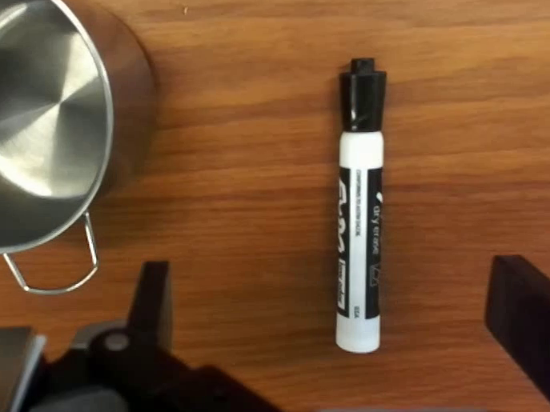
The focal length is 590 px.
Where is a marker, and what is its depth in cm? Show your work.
Pixel: (361, 226)
Edge pixels: (358, 353), (363, 58)
Span in pixels = sqrt((363 - 358)**2 + (353 - 58)**2) = 295 px
Actual span ~ 13.3 cm
Distance from the camera = focal length * actual span / span in pixels = 590 * 13.3 / 295 = 26.6 cm
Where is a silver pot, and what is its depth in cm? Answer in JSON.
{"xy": [128, 94], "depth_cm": 21.9}
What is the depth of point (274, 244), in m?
0.28
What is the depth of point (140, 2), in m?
0.26
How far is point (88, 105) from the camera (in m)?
0.27
